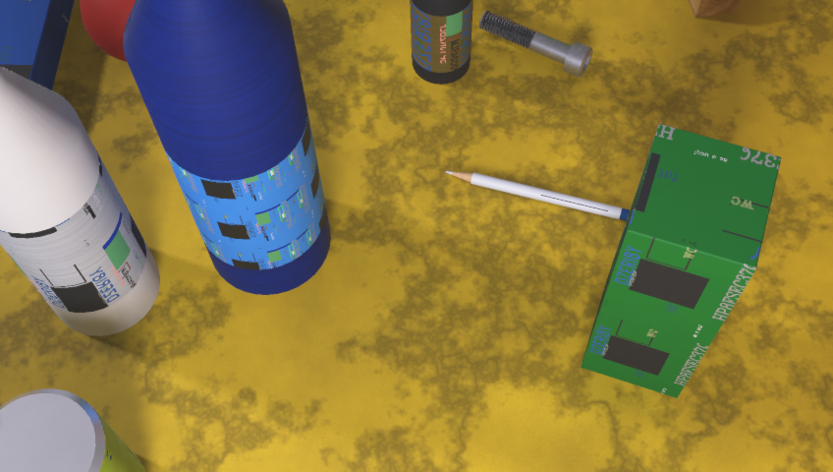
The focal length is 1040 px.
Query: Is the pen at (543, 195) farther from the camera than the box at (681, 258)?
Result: Yes.
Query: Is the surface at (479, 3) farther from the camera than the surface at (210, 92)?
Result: Yes.
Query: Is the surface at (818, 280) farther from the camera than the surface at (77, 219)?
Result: Yes.
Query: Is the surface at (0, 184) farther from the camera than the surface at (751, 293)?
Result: No.
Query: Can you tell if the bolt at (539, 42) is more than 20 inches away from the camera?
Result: Yes.
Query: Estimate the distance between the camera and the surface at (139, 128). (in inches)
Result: 31.4
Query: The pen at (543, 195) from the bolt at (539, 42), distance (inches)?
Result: 5.1
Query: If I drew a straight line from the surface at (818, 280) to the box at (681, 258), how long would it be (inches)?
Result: 9.6
